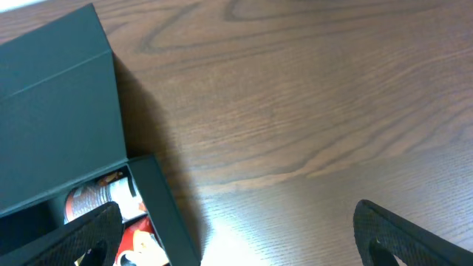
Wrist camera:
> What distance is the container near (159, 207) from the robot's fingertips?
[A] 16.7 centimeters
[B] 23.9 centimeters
B
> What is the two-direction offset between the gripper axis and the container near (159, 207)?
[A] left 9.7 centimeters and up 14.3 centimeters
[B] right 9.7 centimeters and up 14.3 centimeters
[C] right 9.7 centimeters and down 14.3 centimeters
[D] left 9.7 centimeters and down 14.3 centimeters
D
